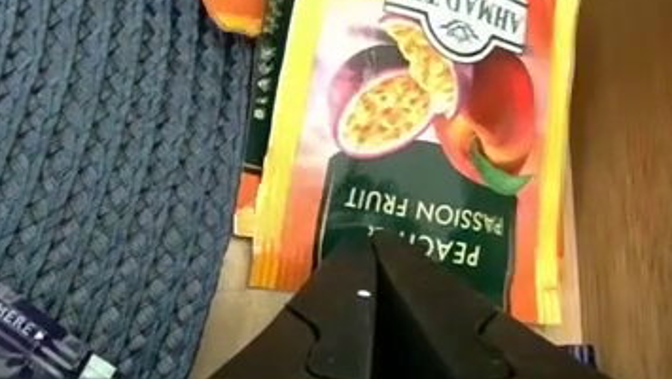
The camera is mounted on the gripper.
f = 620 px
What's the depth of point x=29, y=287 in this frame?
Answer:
83 millimeters
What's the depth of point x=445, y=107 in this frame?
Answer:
116 millimeters
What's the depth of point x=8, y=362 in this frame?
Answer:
77 millimeters
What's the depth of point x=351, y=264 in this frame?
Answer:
89 millimeters
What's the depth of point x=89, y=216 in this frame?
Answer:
90 millimeters
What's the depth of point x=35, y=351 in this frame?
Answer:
79 millimeters
